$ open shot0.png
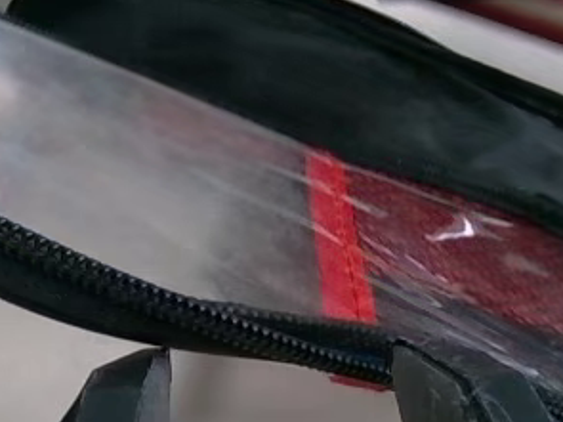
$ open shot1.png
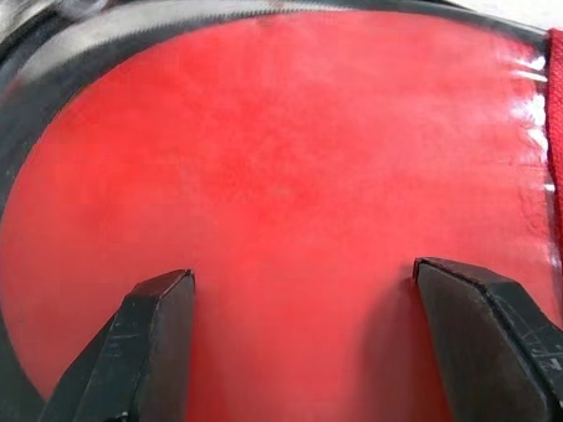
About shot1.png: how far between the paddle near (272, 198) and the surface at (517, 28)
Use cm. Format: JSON {"estimate_cm": 10}
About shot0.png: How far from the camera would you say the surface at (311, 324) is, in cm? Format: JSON {"estimate_cm": 11}
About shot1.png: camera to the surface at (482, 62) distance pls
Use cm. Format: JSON {"estimate_cm": 15}
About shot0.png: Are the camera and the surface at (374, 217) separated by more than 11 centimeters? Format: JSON {"estimate": true}
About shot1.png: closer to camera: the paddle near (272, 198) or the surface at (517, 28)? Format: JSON {"estimate": "paddle near (272, 198)"}
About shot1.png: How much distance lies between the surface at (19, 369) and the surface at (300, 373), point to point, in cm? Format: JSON {"estimate_cm": 6}
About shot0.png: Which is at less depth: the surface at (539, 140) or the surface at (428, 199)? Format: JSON {"estimate": "surface at (428, 199)"}
